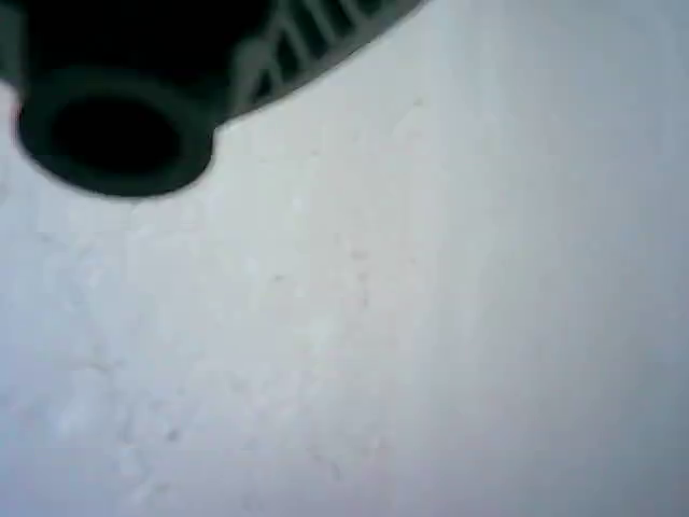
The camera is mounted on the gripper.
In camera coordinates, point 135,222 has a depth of 24.5 centimetres.
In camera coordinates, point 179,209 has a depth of 24.4 centimetres.
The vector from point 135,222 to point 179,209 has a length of 2.4 centimetres.
